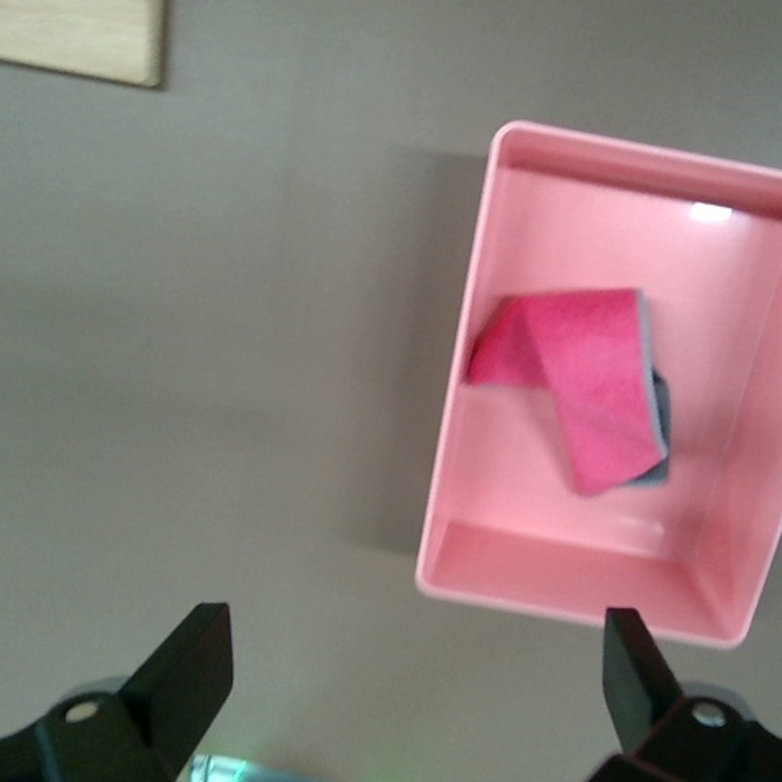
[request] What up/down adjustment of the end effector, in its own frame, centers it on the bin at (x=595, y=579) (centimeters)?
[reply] 12.8 centimeters down
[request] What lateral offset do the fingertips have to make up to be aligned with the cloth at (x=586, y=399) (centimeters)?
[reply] 10.0 centimeters right
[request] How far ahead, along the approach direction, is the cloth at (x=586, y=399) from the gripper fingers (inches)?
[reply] roughly 11.7 inches
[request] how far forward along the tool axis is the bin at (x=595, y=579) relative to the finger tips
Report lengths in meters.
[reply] roughly 0.325 meters
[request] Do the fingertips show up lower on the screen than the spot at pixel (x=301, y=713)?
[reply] no
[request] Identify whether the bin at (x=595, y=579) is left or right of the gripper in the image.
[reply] right
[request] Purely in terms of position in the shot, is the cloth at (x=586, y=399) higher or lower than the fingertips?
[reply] higher
